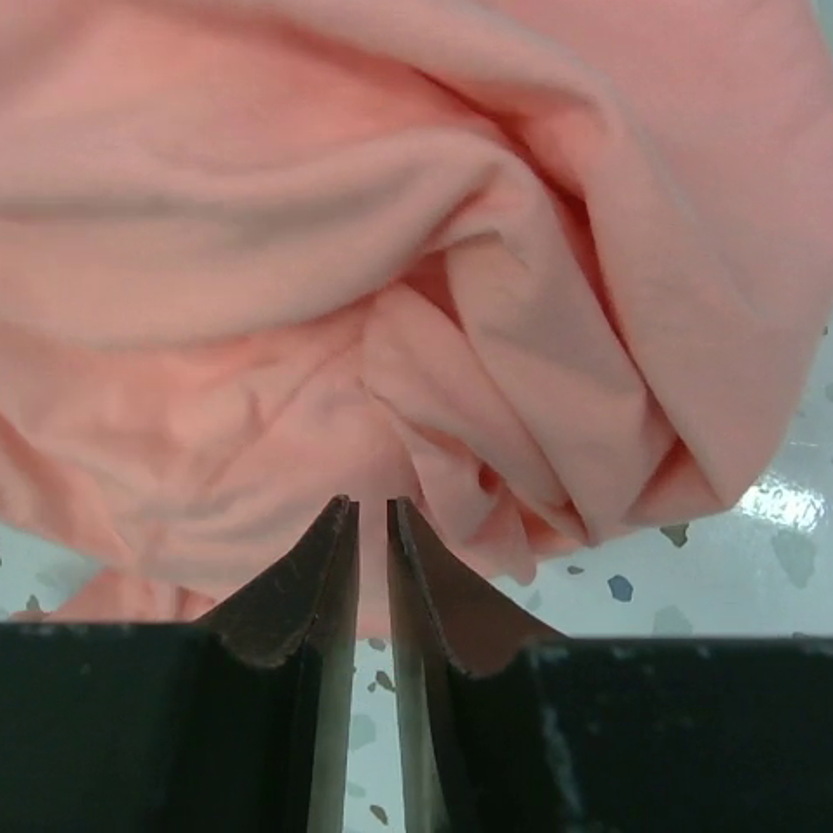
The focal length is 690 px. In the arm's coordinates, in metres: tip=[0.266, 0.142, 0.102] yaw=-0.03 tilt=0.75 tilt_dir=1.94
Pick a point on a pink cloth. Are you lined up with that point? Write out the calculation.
Pink cloth: at (172, 273)
Spot straight below the gripper: (420, 467)
Gap right in the image ≈ -0.061 m
Gap up in the image ≈ 0.051 m
Image right, in the arm's axes = (cos(yaw), sin(yaw)) = (cos(-0.03), sin(-0.03)) = (1.000, -0.030)
Image up, in the arm's axes = (-sin(yaw), cos(yaw)) = (0.030, 1.000)
Move = gap right · image right + gap up · image up = -0.061 · (1.000, -0.030) + 0.051 · (0.030, 1.000) = (-0.059, 0.053) m
Target = tip + move = (0.266, 0.142) + (-0.059, 0.053) = (0.207, 0.195) m
Length of the move = √((-0.059)² + 0.053²) = 0.079 m
Lined up (within 0.02 m)? 0.079 ≥ 0.02, so no
